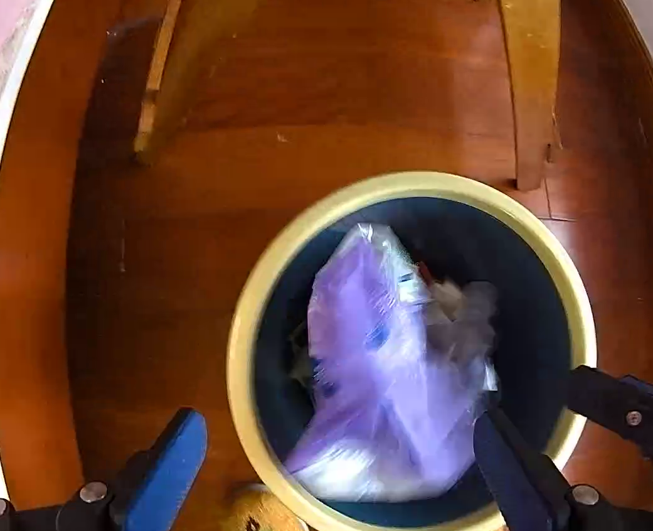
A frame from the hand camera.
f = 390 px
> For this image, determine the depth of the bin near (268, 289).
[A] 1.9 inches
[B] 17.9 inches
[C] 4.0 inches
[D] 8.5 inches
[D] 8.5 inches
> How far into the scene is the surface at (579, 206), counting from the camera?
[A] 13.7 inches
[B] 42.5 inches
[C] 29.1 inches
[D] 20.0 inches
[D] 20.0 inches
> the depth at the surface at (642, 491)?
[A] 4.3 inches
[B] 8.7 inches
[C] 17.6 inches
[C] 17.6 inches
